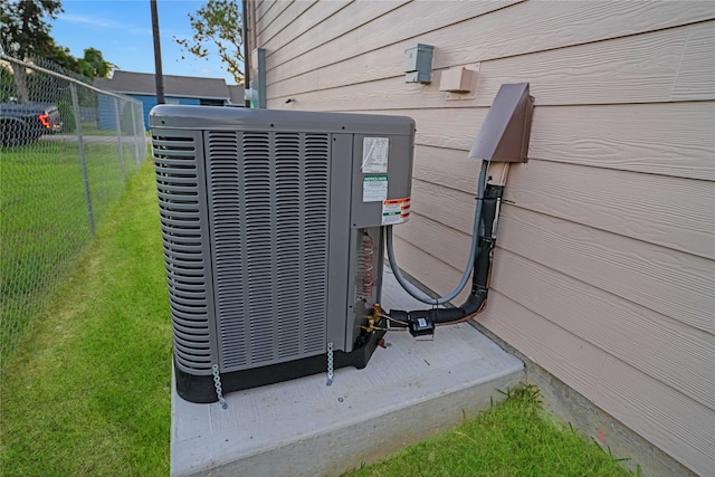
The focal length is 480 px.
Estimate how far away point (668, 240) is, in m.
1.284
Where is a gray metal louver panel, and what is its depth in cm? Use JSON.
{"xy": [269, 245], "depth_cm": 142.8}
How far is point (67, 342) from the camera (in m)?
2.060
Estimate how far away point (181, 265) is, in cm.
138.2
